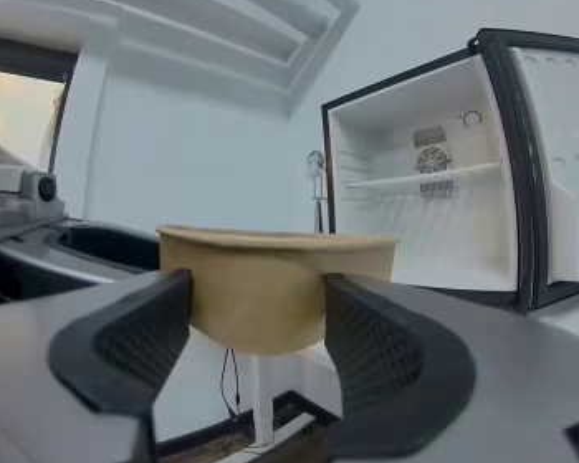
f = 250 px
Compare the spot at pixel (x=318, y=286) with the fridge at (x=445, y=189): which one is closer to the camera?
the spot at pixel (x=318, y=286)
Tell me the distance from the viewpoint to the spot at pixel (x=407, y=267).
0.717 m
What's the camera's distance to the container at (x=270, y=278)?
0.096 m
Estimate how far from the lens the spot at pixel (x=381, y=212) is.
0.760 m
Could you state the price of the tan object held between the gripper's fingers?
The price of that object cannot be determined from the photo.
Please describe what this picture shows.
The picture shows a gripper with two dark fingers holding a tan, bowl-like object in a room with pale walls, with an open, empty refrigerator to the right.
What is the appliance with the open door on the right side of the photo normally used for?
It is normally used for keeping food and drinks cold.
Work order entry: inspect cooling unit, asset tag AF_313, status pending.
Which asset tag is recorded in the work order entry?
The recorded asset tag is AF_313.
